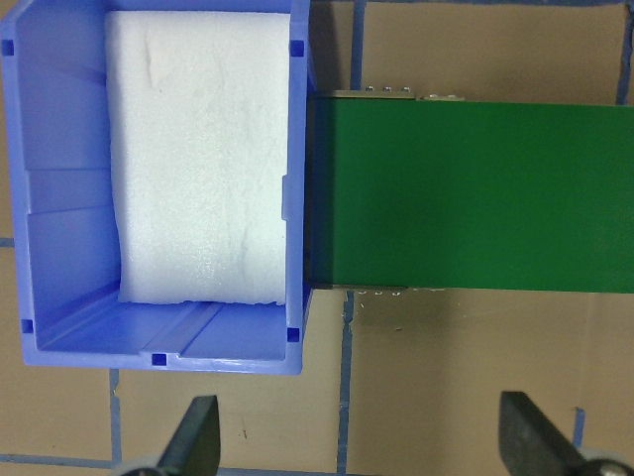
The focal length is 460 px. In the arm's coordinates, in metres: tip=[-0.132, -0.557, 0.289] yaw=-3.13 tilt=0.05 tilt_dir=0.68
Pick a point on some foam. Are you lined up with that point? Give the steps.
Foam: at (199, 78)
Where the gripper would land: (345, 274)
Offset right in the image: about -0.126 m
Offset up in the image: about 0.163 m
Image right, in the arm's axes = (cos(yaw), sin(yaw)) = (cos(-3.13), sin(-3.13)) = (-1.000, -0.012)
Image up, in the arm's axes = (-sin(yaw), cos(yaw)) = (0.012, -1.000)
Move = offset right * image right + offset up * image up = -0.126 * (-1.000, -0.012) + 0.163 * (0.012, -1.000) = (0.128, -0.161) m
Goal = tip + move = (-0.132, -0.557) + (0.128, -0.161) = (-0.004, -0.718) m
Distance to move = sqrt(0.128^2 + (-0.161)^2) = 0.206 m
Lined up (within 0.02 m)? 0.206 >= 0.02, so no
